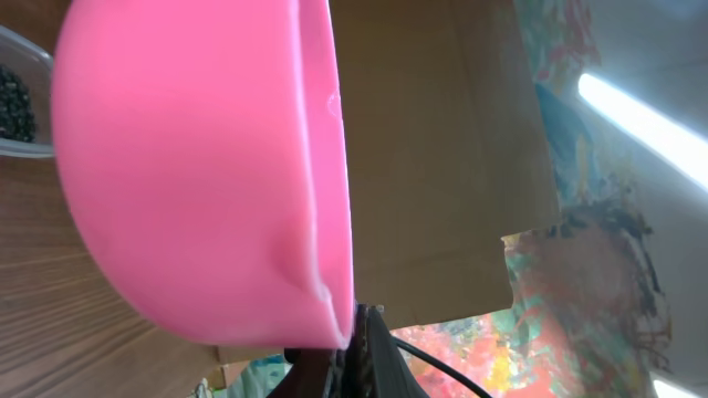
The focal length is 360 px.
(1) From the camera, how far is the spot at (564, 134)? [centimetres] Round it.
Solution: Approx. 222 cm
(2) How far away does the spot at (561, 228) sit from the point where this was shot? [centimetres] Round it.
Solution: Approx. 219 cm
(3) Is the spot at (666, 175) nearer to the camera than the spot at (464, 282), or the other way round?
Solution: The spot at (464, 282)
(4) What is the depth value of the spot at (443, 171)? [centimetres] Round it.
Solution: Approx. 77 cm
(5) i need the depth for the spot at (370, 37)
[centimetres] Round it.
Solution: Approx. 78 cm
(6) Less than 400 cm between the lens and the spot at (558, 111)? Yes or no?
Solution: Yes
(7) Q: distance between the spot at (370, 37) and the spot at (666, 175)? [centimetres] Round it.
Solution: Approx. 228 cm
